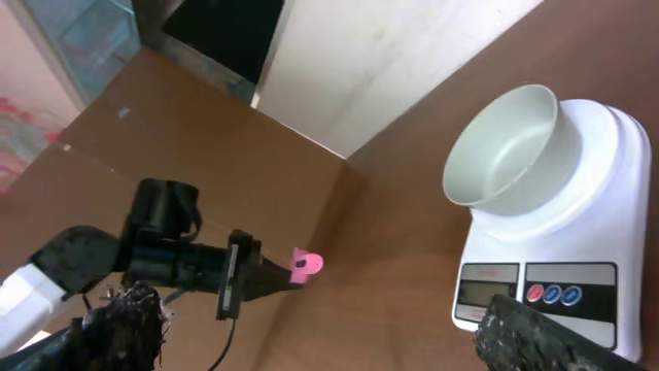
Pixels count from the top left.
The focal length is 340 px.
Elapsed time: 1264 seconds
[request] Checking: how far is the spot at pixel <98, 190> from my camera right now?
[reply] 35.2 inches
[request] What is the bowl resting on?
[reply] A white scale
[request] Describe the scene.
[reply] A white digital scale with a pale bowl on top sits on a brown surface. To the left is a black robot arm or gripper with a pink piece at its tip. Dark gripper parts show along the bottom edge, and the view is tilted.
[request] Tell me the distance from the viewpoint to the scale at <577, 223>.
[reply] 9.9 inches
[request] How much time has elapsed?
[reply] 1264 seconds
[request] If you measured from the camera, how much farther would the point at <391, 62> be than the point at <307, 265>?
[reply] 13.2 inches
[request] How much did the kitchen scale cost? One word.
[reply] Unknown
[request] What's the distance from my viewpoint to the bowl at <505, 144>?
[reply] 13.3 inches
